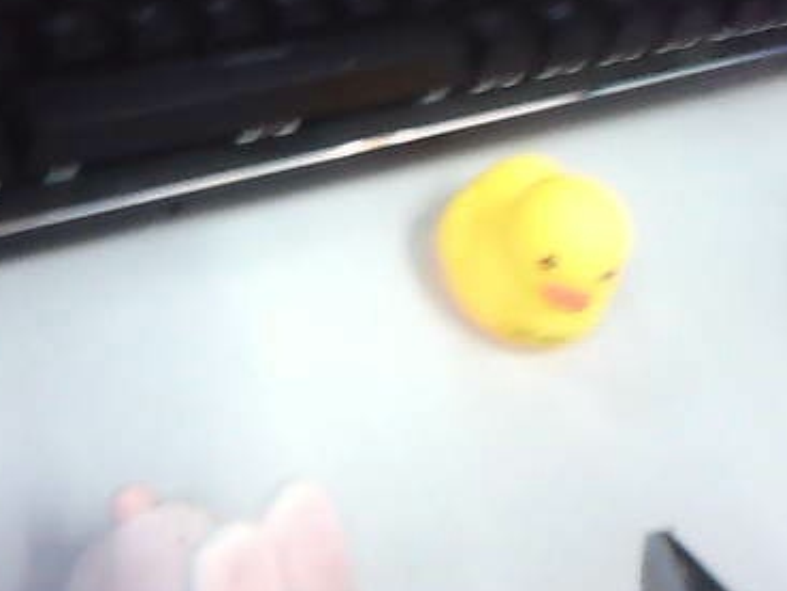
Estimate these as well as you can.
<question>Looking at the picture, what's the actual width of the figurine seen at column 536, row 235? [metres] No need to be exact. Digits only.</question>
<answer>0.05</answer>
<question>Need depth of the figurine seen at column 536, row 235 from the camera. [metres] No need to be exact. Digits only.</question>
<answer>0.22</answer>
